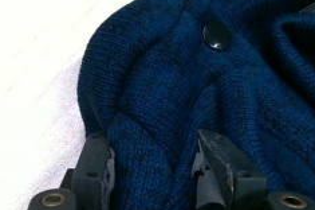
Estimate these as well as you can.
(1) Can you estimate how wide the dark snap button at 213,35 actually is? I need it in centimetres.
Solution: 1.2 centimetres
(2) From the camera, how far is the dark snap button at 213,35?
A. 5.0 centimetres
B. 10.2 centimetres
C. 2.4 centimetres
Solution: B. 10.2 centimetres
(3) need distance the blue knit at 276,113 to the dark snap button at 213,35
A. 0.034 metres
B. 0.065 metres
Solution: A. 0.034 metres
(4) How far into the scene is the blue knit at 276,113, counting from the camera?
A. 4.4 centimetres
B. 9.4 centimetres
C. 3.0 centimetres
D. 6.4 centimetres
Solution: B. 9.4 centimetres
